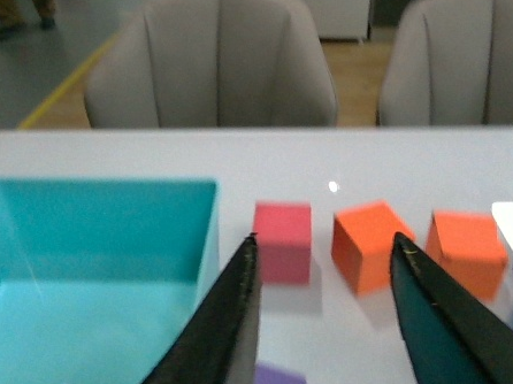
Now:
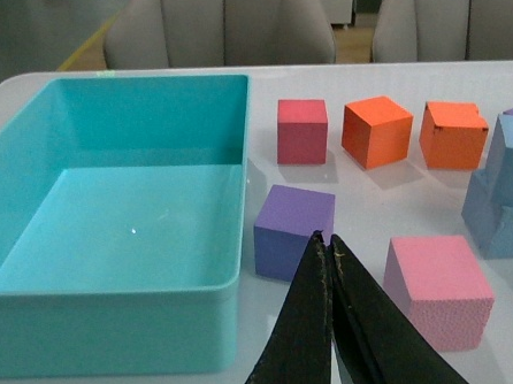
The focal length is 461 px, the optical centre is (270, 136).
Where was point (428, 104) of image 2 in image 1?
[435, 216]
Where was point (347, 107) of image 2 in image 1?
[337, 218]
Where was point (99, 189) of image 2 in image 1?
[39, 314]
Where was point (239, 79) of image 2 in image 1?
[206, 187]
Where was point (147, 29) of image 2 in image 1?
[134, 76]
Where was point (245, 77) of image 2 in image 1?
[212, 184]
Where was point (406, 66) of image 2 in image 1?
[415, 135]
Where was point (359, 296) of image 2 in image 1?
on the gripper
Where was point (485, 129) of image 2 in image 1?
[504, 260]
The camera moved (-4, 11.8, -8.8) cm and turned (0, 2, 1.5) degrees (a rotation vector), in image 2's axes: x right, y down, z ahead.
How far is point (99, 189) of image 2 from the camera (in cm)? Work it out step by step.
Same point in image 1: (39, 314)
Lens distortion: small
Corrected for the turn = (39, 314) rotated by (0, -2, -1.5) degrees = (23, 324)
Disparity in y = 324 - 189 = 135 px
Pixels from centre = 324 - 136 = 188 px
Depth = (focal length * move down - pixels from centre * move ahead) / disparity = (461 * 11.8 - 188 * (-8.8)) / 135 = (5439.8 - (-1654.4)) / 135 = 7094.2 / 135 = 52.5 cm
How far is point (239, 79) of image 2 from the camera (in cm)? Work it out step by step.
Same point in image 1: (206, 187)
Lens distortion: small
Corrected for the turn = (206, 187) rotated by (0, -2, -1.5) degrees = (191, 189)
Disparity in y = 189 - 79 = 110 px
Pixels from centre = 189 - 136 = 53 px
Depth = (focal length * move down - pixels from centre * move ahead) / disparity = (461 * 11.8 - 53 * (-8.8)) / 110 = (5439.8 - (-466.4)) / 110 = 5906.2 / 110 = 53.7 cm
